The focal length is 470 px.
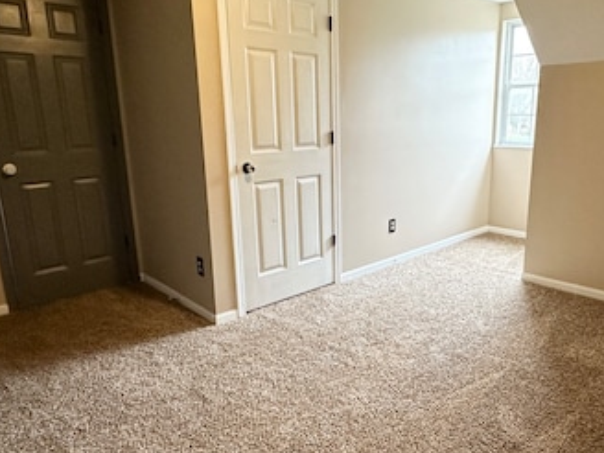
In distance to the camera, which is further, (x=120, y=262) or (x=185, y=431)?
(x=120, y=262)

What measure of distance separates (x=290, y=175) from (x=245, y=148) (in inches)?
14.3

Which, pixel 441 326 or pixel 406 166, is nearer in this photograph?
pixel 441 326

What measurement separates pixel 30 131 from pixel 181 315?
143 cm

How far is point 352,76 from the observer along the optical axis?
3.20 meters

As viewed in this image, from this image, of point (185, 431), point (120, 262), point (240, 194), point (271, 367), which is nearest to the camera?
point (185, 431)

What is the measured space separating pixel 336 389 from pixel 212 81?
1.68 metres

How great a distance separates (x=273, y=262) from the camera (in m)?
3.06

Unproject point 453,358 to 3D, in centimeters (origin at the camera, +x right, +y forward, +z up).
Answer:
(77, 229, -66)

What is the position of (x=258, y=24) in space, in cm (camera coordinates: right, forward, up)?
(-22, 270, 113)

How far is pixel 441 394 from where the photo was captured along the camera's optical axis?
2.01m

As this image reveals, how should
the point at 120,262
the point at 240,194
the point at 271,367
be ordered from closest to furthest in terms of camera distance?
the point at 271,367, the point at 240,194, the point at 120,262

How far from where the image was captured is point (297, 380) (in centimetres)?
221

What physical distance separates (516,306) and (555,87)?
145 centimetres

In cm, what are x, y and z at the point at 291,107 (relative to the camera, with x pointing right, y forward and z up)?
(-4, 292, 73)

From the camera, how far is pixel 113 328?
9.46 feet

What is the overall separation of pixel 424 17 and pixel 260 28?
1.53 meters

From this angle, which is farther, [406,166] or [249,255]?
[406,166]

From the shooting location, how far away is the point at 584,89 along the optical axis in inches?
110

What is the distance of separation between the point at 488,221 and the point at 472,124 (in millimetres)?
1083

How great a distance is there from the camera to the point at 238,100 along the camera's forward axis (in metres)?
2.69

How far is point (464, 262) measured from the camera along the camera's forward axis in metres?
3.75

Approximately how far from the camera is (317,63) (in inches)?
118
